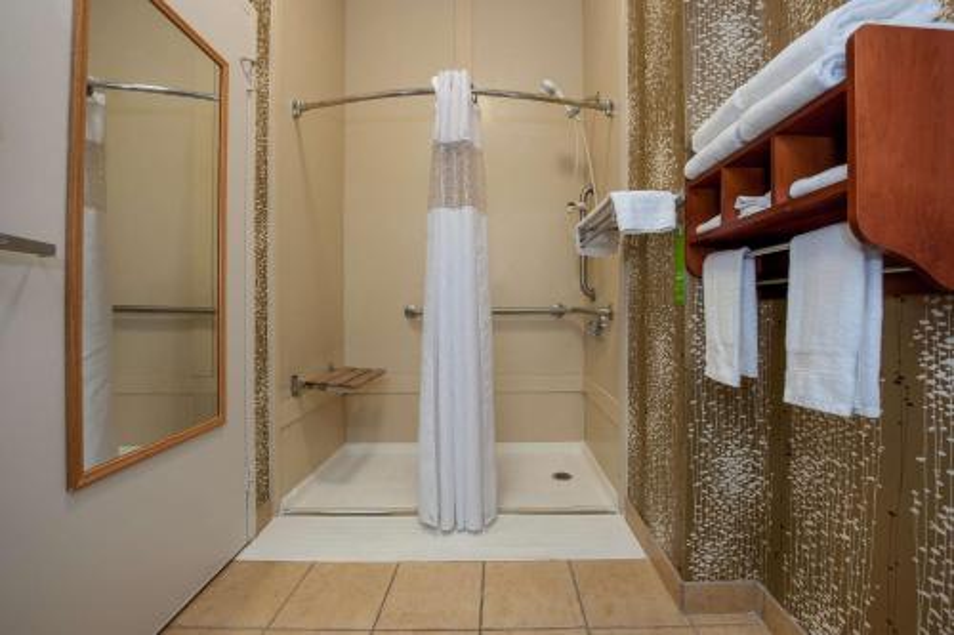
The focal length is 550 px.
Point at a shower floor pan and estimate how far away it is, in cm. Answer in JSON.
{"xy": [397, 481], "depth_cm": 257.6}
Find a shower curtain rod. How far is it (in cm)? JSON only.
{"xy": [479, 92], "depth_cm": 223.3}
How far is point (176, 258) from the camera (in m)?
1.715
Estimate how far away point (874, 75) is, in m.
1.005
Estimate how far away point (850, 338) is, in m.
1.085
